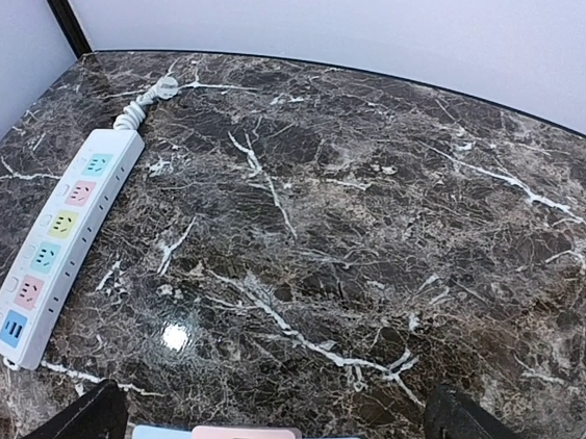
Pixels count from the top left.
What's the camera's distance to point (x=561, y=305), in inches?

10.7 inches

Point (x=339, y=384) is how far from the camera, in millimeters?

259 millimeters

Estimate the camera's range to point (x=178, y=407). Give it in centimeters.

25.5 centimeters

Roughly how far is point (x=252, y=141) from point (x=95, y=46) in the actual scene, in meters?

0.539 meters

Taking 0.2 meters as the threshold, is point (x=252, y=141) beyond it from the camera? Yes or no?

Yes

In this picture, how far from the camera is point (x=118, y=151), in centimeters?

38.1 centimeters

